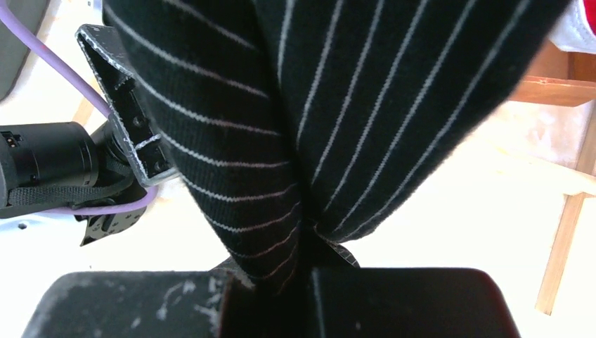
<question>At which pixel can you see any cloth, and how far away, in centimetres? Answer 'absent' if you can't see it.</question>
<answer>(x=338, y=105), 5 centimeters</answer>
<question>Which is the closer of the two, the spot at (x=200, y=229) or the spot at (x=285, y=277)?</question>
<answer>The spot at (x=285, y=277)</answer>
